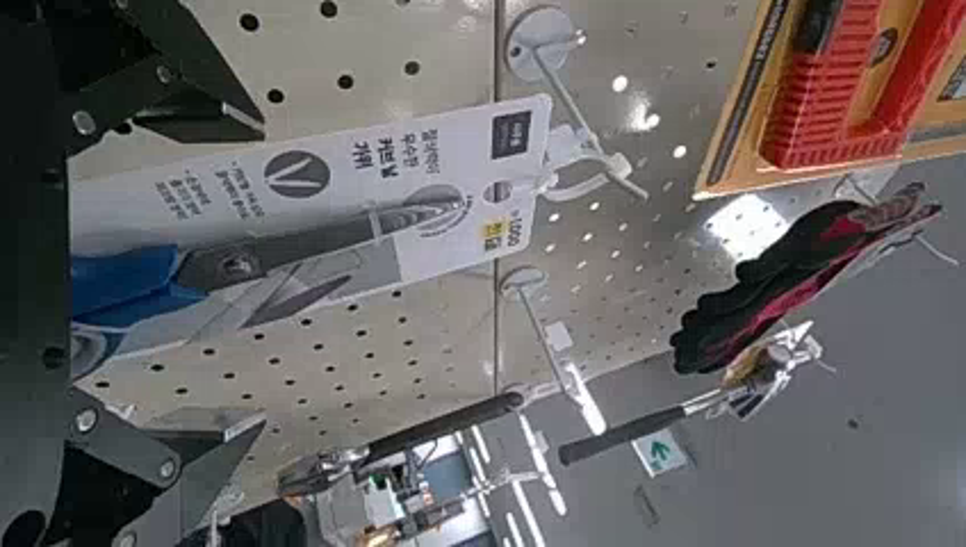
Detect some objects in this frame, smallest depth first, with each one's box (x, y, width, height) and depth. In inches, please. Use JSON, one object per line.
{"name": "blue handled scissors", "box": [71, 198, 391, 180], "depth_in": 5.2}
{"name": "red plastic tool", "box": [761, 0, 205, 169], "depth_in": 7.6}
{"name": "metal pegboard hook", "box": [506, 7, 143, 194], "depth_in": 8.8}
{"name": "black handled metal tool", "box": [278, 392, 248, 105], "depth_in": 10.5}
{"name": "black and red glove", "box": [670, 182, 271, 192], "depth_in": 13.3}
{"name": "metal pegboard hook", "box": [501, 267, 69, 127], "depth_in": 14.0}
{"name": "black handled metal tool", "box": [558, 390, 178, 75], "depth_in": 18.8}

